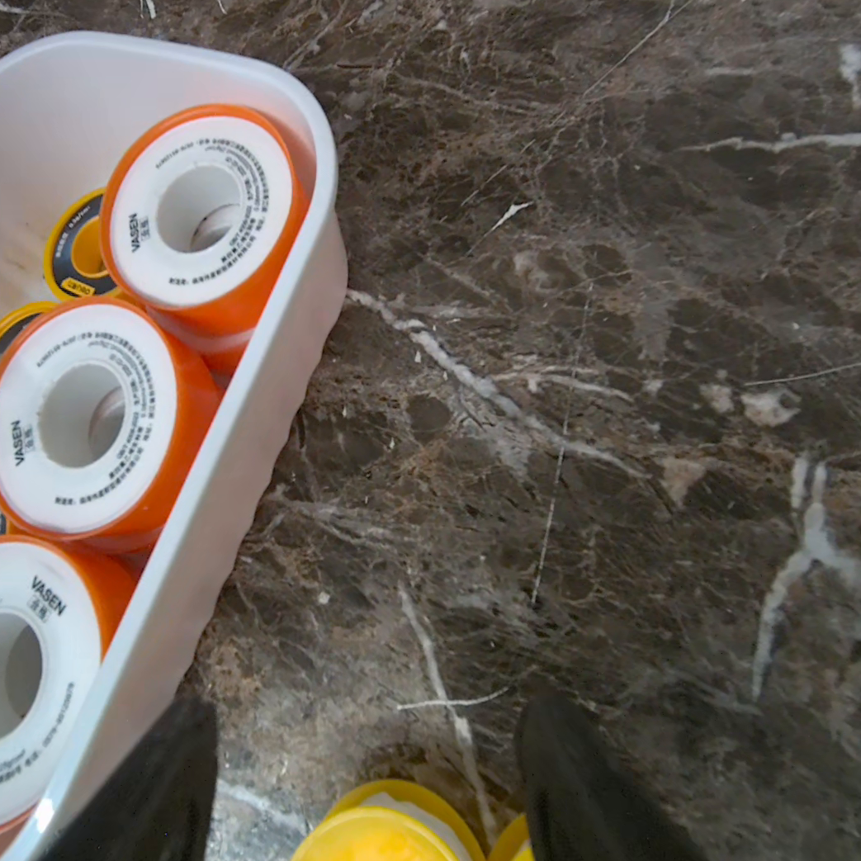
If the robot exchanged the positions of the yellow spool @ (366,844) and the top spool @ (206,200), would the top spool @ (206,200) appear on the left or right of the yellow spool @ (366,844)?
right
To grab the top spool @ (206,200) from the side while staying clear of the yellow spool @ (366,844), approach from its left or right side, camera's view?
left
